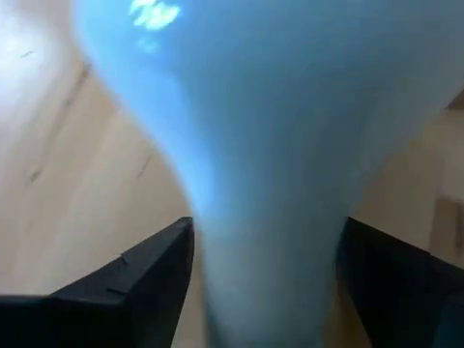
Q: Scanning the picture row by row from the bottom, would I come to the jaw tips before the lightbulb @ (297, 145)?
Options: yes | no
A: yes
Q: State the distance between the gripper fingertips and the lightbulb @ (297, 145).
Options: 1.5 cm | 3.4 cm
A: 3.4 cm
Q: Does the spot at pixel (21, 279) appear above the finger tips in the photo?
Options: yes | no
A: no
